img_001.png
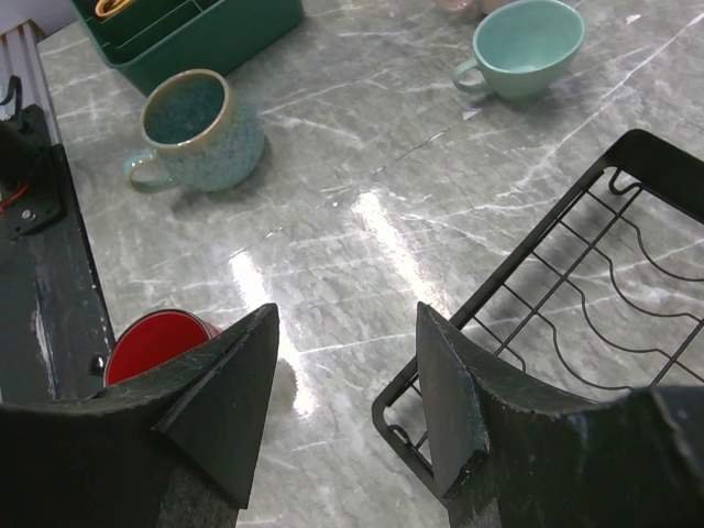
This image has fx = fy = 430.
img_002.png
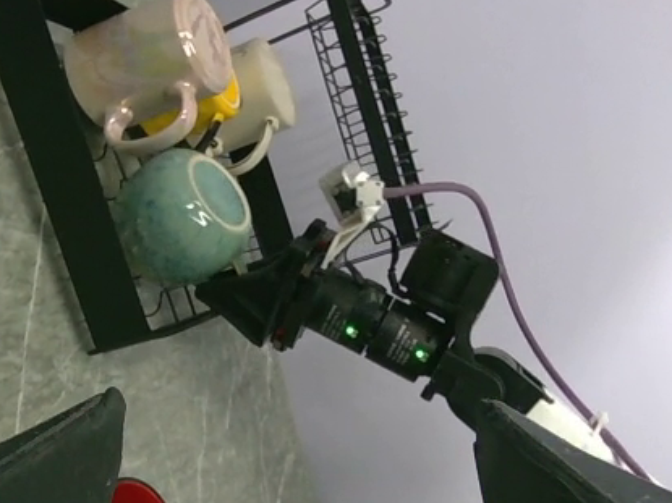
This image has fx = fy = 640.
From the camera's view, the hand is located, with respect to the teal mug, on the right.
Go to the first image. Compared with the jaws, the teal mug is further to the right in the image.
